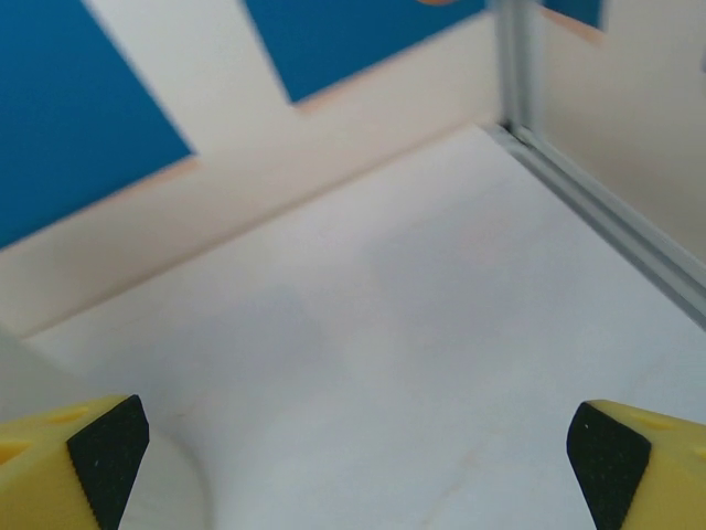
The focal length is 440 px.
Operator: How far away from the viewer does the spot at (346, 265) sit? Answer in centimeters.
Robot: Somewhere near 48.9 cm.
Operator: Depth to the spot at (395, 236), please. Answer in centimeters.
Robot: Its depth is about 49.2 cm.
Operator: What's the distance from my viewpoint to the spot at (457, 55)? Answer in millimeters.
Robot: About 515 mm.
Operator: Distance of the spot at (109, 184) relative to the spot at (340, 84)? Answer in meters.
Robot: Roughly 0.292 m in a straight line.
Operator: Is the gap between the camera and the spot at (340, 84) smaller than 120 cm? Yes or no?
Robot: Yes
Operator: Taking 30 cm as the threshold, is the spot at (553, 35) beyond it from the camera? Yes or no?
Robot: Yes
